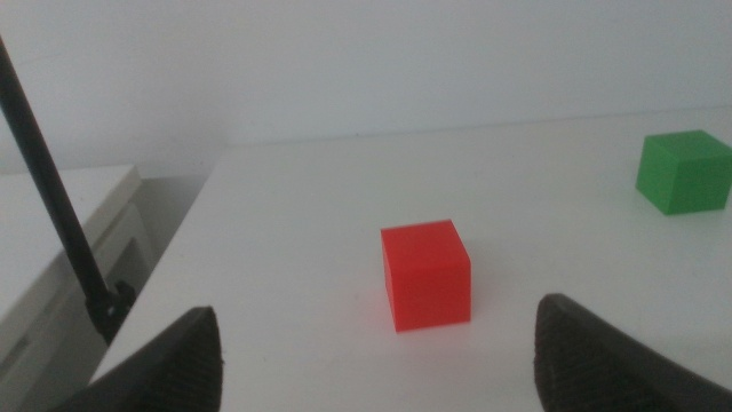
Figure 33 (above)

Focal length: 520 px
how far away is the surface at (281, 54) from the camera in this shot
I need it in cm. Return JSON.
{"estimate_cm": 60.1}
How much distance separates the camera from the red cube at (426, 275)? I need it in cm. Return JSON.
{"estimate_cm": 32.4}
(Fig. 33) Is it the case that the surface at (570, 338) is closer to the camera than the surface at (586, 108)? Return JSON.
{"estimate": true}
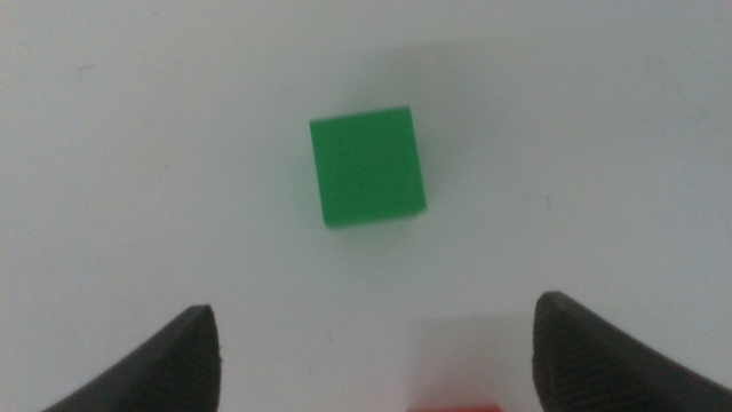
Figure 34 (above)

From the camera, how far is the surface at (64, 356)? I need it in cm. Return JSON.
{"estimate_cm": 29.0}
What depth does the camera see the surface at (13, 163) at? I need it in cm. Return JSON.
{"estimate_cm": 30.5}
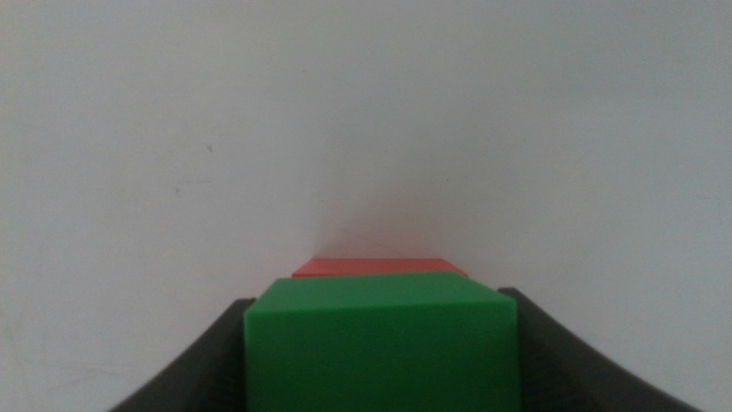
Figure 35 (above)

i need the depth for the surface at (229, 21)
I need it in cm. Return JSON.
{"estimate_cm": 19.4}
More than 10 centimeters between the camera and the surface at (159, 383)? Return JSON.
{"estimate": false}
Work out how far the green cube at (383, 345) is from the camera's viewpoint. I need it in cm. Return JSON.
{"estimate_cm": 10.3}
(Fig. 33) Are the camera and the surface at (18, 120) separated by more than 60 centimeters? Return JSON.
{"estimate": false}
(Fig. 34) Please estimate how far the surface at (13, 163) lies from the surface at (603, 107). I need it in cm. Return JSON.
{"estimate_cm": 34.8}
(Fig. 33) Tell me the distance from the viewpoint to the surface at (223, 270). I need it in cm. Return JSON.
{"estimate_cm": 43.4}
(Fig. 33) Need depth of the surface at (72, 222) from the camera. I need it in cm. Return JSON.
{"estimate_cm": 45.3}
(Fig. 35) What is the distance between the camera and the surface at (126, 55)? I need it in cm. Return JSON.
{"estimate_cm": 19.4}
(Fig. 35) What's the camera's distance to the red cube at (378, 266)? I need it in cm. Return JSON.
{"estimate_cm": 18.5}
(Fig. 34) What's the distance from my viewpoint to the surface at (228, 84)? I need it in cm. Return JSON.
{"estimate_cm": 31.0}
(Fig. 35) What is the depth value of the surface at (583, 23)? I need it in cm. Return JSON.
{"estimate_cm": 19.3}
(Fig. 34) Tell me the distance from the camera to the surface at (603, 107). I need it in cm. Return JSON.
{"estimate_cm": 30.5}
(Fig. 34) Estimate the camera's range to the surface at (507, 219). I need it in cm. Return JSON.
{"estimate_cm": 29.8}
